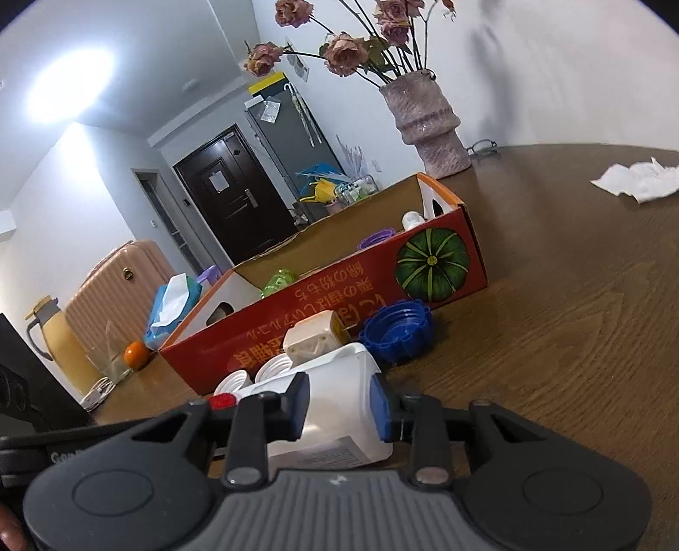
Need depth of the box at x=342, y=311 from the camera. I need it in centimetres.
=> 25.6 centimetres
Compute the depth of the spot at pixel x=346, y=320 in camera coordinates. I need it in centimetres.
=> 26.0 centimetres
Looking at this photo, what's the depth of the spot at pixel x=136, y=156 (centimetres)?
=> 329.6 centimetres
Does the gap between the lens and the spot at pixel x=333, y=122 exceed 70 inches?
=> yes
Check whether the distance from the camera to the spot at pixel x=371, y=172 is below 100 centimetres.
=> no
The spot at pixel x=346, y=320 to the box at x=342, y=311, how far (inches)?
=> 0.3 inches
